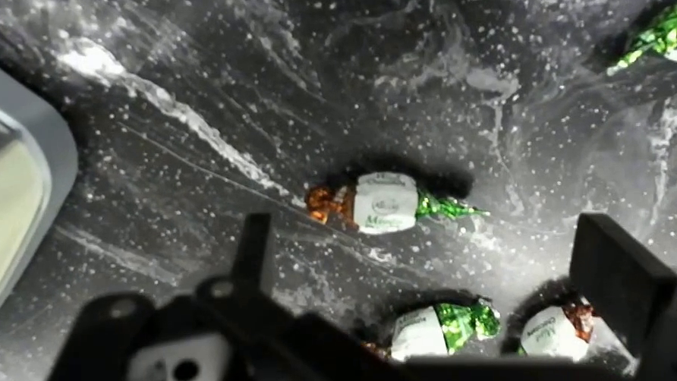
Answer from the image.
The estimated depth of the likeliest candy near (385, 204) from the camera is 189 millimeters.
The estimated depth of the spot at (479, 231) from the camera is 215 millimeters.
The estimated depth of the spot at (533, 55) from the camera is 181 millimeters.
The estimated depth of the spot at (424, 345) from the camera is 224 millimeters.
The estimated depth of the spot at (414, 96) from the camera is 188 millimeters.
